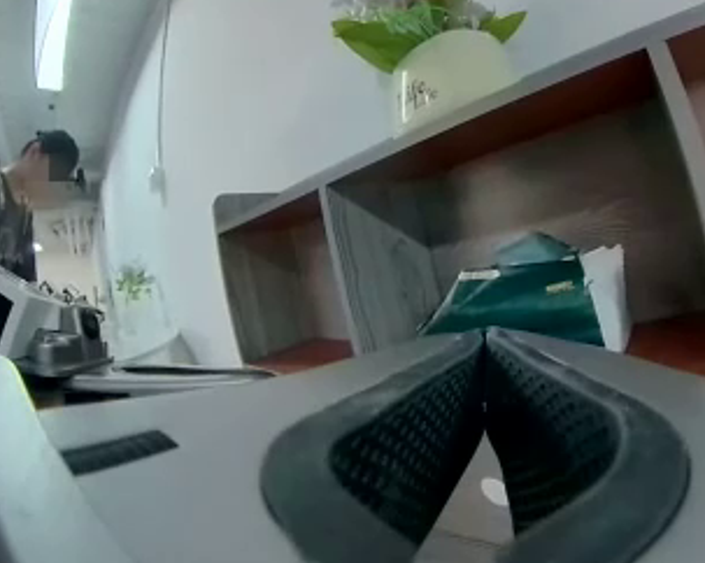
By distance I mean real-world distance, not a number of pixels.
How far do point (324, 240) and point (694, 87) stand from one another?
21.23 inches

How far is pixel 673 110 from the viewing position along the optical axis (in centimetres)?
11.2

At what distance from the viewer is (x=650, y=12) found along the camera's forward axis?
0.542 feet

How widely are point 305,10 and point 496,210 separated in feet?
1.725

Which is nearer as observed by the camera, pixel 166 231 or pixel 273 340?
pixel 273 340

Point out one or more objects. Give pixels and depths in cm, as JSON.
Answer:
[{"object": "pack", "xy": [527, 294], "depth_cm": 23.6}]

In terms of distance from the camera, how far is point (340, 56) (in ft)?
1.599

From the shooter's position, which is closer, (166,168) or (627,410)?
(627,410)

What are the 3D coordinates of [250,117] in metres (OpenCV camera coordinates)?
(-0.241, -0.335, 0.744)

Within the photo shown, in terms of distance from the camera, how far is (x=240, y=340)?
60.5cm

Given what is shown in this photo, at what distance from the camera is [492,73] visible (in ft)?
0.731

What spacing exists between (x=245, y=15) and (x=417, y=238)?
0.755 meters

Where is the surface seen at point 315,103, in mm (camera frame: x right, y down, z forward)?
(-76, -284, 554)

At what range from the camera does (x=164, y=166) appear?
1.392 metres

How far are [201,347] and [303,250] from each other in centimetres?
84.0

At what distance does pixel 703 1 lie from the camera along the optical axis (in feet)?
0.412

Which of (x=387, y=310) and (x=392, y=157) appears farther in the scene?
(x=387, y=310)

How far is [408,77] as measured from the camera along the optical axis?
0.855ft
